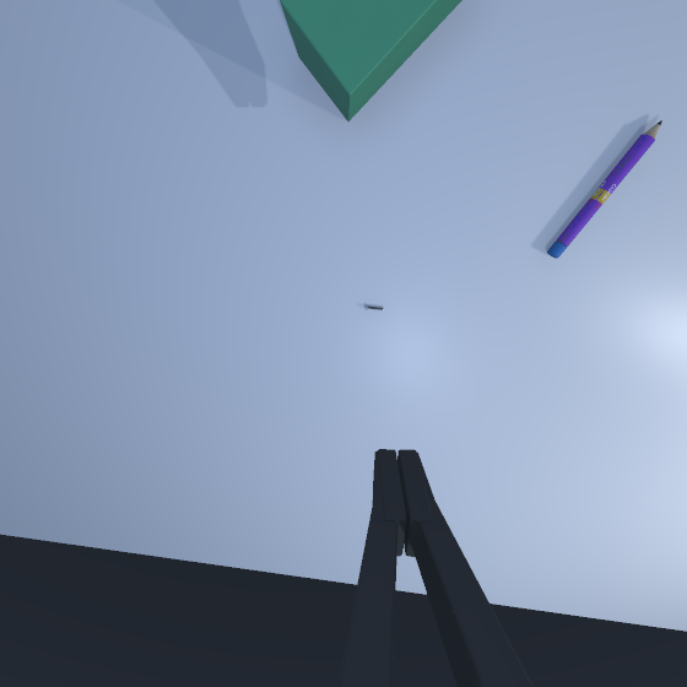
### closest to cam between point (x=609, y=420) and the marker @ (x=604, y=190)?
The marker @ (x=604, y=190) is nearer the lens.

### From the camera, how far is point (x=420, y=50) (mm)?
265 millimeters, roughly.

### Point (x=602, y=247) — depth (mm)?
327 millimeters or so.

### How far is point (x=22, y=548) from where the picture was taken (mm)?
1878 millimeters.

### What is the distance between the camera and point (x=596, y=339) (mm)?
Around 368 millimeters.

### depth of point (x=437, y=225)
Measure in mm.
Its depth is about 319 millimeters.

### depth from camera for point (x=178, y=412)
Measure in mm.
The depth is 409 millimeters.

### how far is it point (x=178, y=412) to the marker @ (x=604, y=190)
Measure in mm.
Best guess: 498 millimeters.

